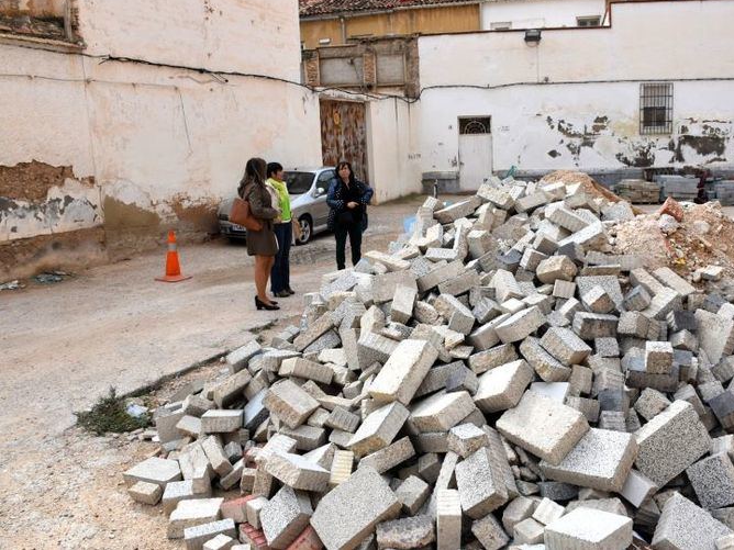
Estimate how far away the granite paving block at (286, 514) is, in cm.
367.4
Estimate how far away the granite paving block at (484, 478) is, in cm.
351.2
